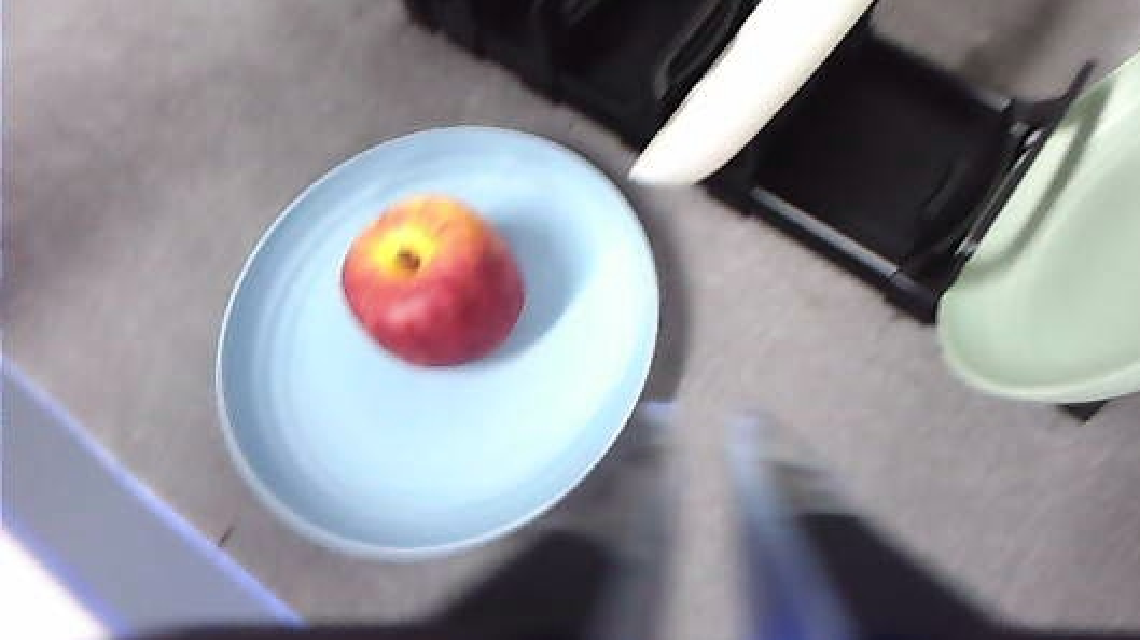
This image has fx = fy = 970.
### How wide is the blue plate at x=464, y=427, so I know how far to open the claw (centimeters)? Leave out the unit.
20.3

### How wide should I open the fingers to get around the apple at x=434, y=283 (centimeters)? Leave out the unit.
7.4

